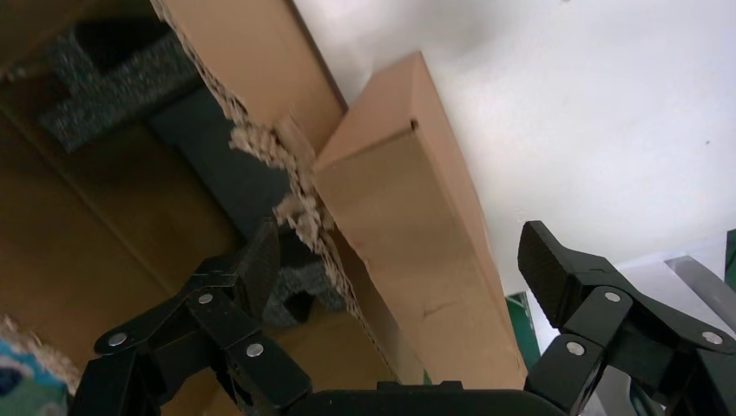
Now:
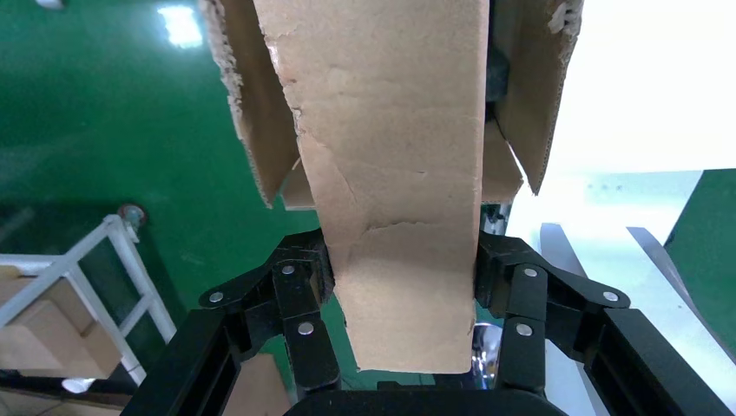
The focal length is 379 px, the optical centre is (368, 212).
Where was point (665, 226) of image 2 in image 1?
[706, 241]
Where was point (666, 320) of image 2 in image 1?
out of view
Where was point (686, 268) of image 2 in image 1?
out of view
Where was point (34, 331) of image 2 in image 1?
out of view
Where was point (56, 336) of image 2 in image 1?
out of view
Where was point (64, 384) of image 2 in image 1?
out of view
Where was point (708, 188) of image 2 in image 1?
out of view
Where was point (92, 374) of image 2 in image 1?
out of view
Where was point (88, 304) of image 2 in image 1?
out of view
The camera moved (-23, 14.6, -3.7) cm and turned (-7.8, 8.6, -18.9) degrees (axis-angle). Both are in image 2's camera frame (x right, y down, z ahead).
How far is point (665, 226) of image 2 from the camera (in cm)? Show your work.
Match in image 1: (706, 241)
Lens distortion: small
Without the rotation = (706, 241) rotated by (7.8, -8.6, 18.9) degrees = (596, 276)
Shift in x = 596 - 665 = -69 px
Pixels from centre = 596 - 368 = 228 px
Depth = (focal length * move right - pixels from centre * move ahead) / shift = (379 * (-23) - 228 * (-3.7)) / (-69) = (-8717 - (-843.6)) / (-69) = -7873.4 / (-69) = 114.1 cm
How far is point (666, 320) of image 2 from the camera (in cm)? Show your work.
Match in image 1: out of view, so can't triangulate
Depth: about 80.4 cm
